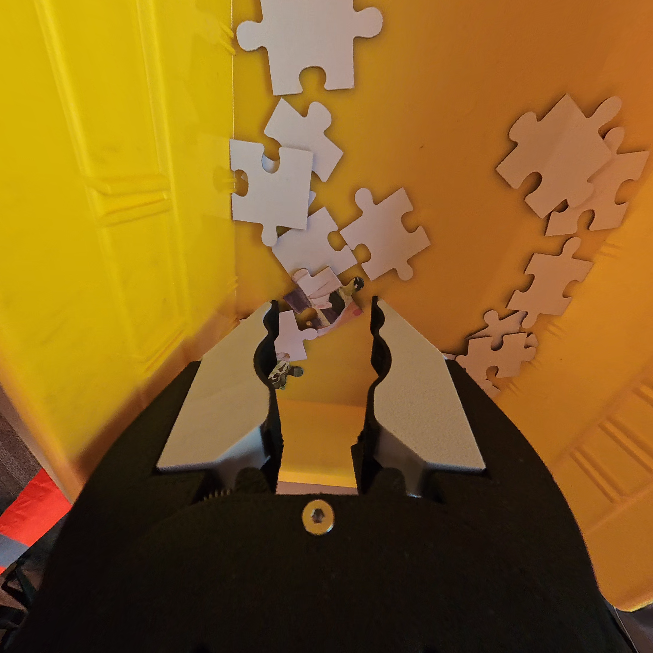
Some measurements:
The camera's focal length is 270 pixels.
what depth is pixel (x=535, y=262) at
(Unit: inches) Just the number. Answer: 5.5
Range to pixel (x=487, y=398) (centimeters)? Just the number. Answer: 7.8
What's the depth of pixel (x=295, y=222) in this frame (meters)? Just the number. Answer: 0.129
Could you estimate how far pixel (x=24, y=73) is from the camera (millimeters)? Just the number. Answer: 43
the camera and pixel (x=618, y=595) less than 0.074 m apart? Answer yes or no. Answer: No.
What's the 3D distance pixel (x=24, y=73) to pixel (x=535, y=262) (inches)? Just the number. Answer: 7.2
